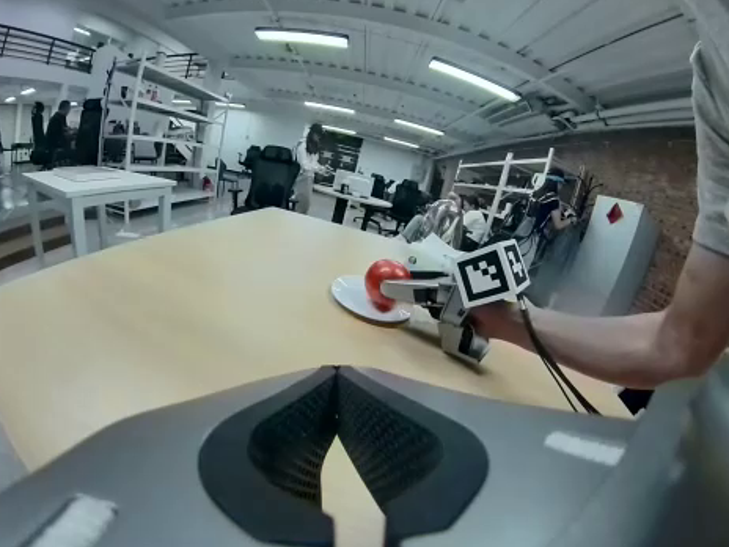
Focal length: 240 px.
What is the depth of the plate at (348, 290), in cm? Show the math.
Real span ~ 14.8 cm
Edge pixels: (334, 279), (402, 323)
Span in pixels = sqrt((402 - 334)**2 + (323 - 279)**2) = 81 px
Depth = focal length * real span / span in pixels = 240 * 14.8 / 81 = 43.9 cm
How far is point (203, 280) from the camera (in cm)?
36.0
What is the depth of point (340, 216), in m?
2.787
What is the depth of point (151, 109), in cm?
228.1
